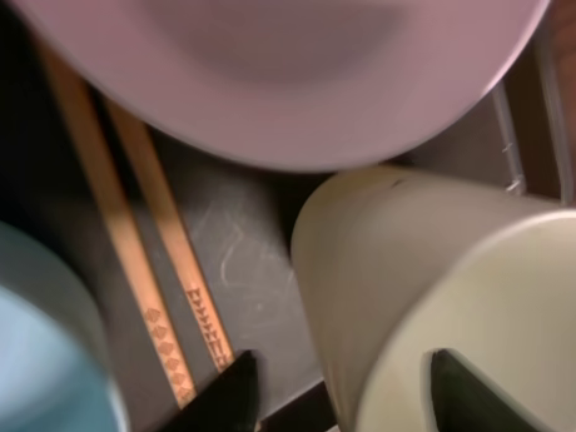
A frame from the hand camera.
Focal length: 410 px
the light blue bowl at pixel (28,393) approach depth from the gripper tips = 0.021 metres
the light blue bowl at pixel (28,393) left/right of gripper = left
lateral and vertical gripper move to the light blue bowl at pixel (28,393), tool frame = left: 0.099 metres, down: 0.033 metres
